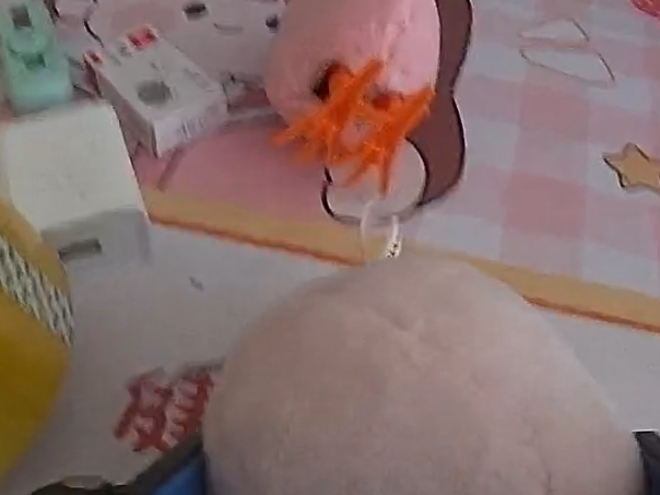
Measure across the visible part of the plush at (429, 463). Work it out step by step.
Actual size ≈ 6.8 cm
Opposite edges: (205, 452), (642, 474)
Apparent size = √((642 - 205)² + (474 - 452)²) = 438 px
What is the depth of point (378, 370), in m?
0.122
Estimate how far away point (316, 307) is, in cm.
13.3
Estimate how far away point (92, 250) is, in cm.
22.4
